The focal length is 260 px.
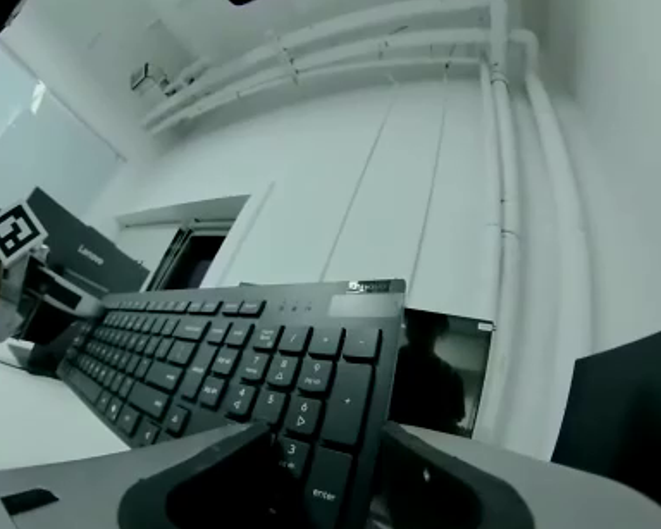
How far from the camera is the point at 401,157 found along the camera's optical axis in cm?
106.9

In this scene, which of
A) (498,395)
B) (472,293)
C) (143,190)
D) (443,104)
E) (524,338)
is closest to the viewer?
(498,395)

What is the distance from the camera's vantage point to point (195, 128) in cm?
263.5

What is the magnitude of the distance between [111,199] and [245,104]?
175.5 cm

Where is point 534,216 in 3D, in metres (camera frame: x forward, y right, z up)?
(0.700, 0.631, 0.166)

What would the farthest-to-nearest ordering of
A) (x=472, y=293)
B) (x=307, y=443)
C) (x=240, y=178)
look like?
(x=240, y=178) > (x=472, y=293) > (x=307, y=443)

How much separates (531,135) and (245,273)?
131.3cm

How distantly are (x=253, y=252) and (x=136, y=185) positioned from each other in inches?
96.45

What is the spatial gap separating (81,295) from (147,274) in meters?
0.781

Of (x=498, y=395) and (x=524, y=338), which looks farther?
(x=524, y=338)

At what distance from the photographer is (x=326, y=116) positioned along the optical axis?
1523 millimetres

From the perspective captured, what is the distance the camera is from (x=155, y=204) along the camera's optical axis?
6.155ft

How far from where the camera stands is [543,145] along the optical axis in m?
0.813

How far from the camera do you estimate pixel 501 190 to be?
719 mm

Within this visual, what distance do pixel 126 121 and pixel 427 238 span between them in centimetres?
330.6

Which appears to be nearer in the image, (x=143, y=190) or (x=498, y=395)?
(x=498, y=395)

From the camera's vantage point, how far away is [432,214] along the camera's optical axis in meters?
0.859

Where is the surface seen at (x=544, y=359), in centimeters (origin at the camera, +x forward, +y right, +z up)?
(48.8, 50.8, -20.7)

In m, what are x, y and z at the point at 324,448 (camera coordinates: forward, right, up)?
(0.093, -0.002, -0.077)

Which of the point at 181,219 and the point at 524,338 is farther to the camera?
the point at 181,219

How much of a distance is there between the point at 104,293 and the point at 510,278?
1.172 m

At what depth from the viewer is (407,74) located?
1.450 m

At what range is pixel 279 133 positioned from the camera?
5.292 ft
